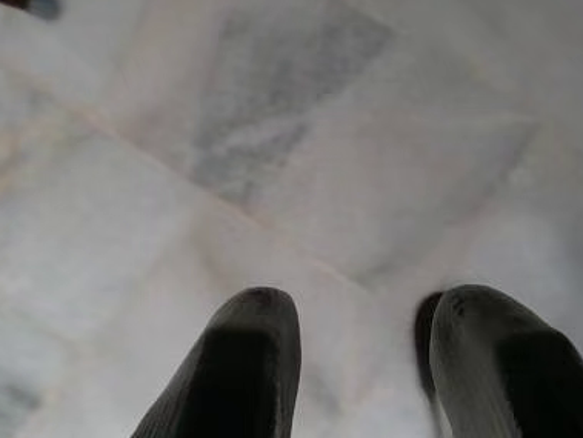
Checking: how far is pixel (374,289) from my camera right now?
26.0 inches
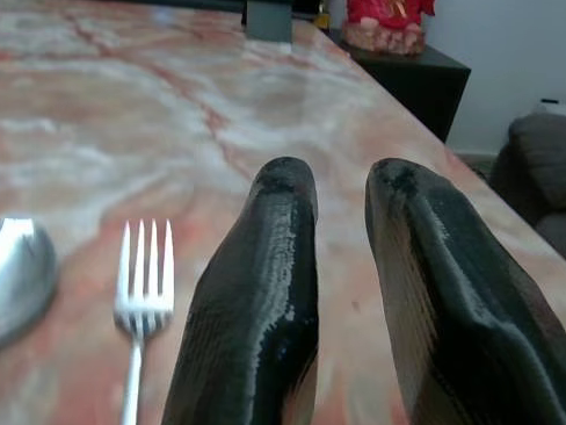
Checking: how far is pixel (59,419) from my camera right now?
5.9 inches
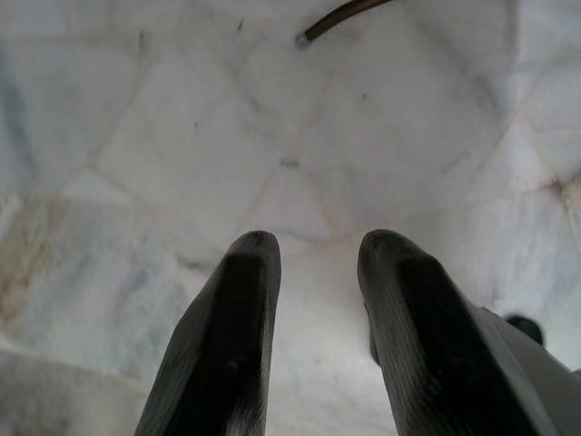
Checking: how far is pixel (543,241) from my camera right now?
25.1 inches
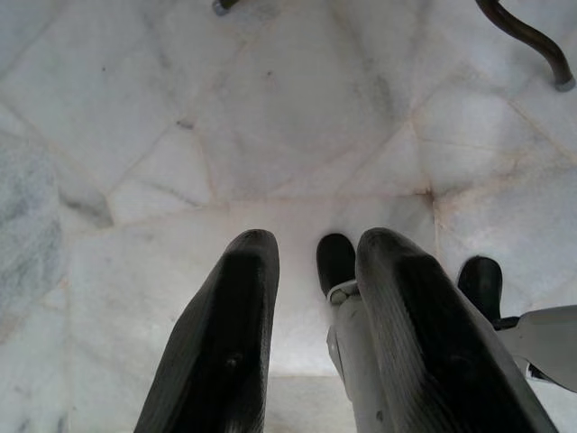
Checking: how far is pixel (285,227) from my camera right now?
26.6 inches
